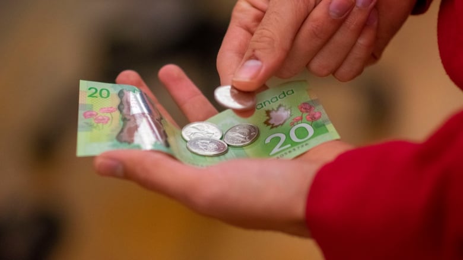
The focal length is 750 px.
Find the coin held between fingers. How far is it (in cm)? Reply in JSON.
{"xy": [234, 98], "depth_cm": 41.9}
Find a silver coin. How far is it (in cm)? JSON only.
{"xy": [207, 146], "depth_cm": 41.9}
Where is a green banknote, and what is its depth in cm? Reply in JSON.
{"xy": [151, 130], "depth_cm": 39.5}
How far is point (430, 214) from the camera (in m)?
0.32
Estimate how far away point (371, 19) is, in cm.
46.9
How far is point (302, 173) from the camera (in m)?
0.35
